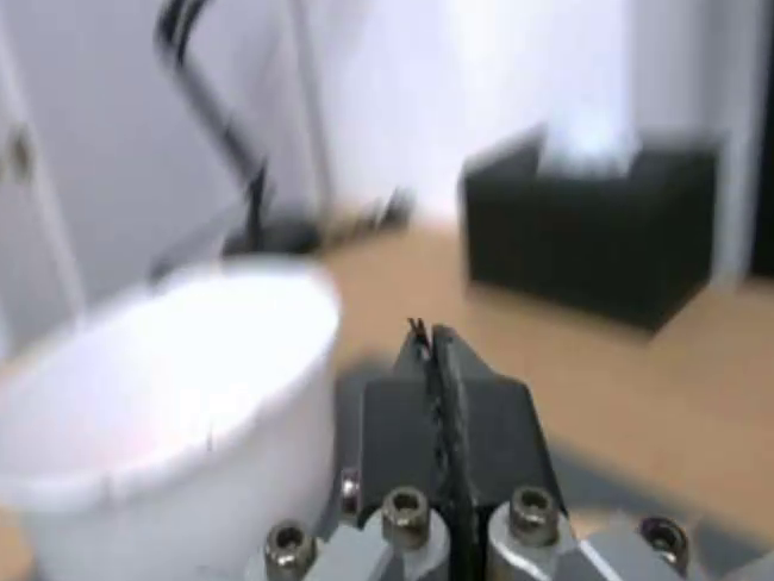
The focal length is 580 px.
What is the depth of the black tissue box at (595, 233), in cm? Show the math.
Physical size: about 22.5 cm
Endpoints: (464, 224), (712, 241)
Size in the image = sqrt((712 - 464)^2 + (241 - 224)^2) = 249 px
Depth = focal length * physical size / size in the image = 580 * 22.5 / 249 = 52.4 cm
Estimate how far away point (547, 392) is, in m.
0.448
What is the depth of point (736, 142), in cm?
71.4
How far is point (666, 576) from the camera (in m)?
0.072
